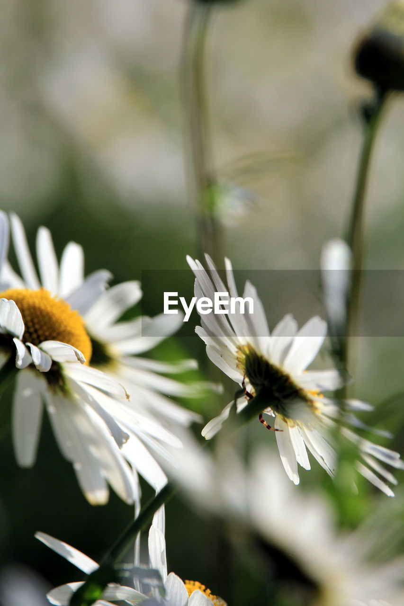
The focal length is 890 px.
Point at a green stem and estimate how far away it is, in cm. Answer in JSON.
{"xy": [358, 221], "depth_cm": 17.3}
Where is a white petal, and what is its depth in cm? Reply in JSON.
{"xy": [77, 446], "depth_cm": 14.2}
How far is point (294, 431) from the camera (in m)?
0.12
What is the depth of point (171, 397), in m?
0.15
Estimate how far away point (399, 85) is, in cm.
17.9
